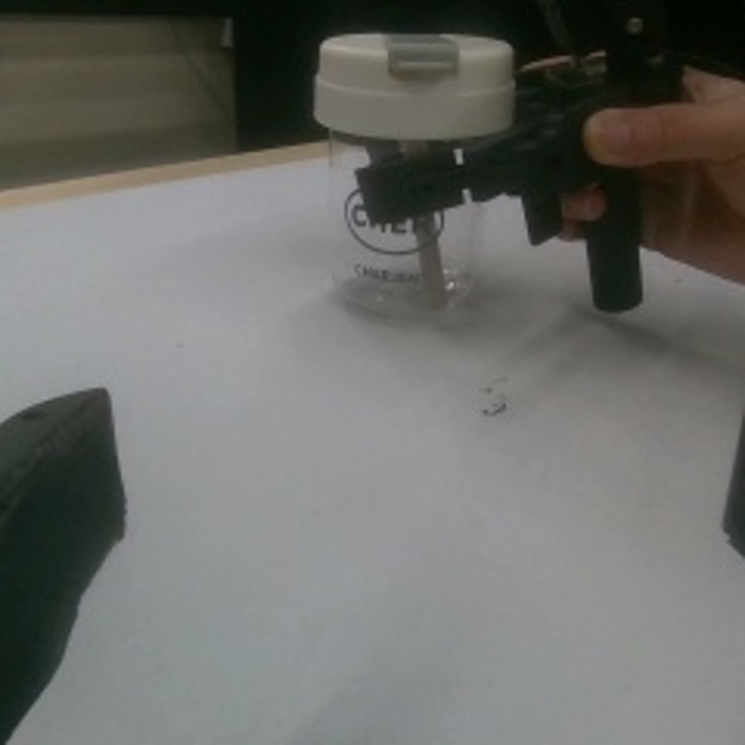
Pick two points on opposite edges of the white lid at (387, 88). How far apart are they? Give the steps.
Real span ~ 7.8 cm
Endpoints: (315, 88), (513, 88)
Span in the image = 513 - 315 = 198 px
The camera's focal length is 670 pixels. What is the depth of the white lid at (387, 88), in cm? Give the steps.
Distance = focal length * real span / span in the image = 670 * 7.8 / 198 = 26.4 cm
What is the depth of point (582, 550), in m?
0.196
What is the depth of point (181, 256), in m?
0.358
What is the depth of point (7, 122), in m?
1.431
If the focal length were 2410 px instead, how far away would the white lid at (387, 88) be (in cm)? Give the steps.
Distance = focal length * real span / span in the image = 2410 * 7.8 / 198 = 94.9 cm
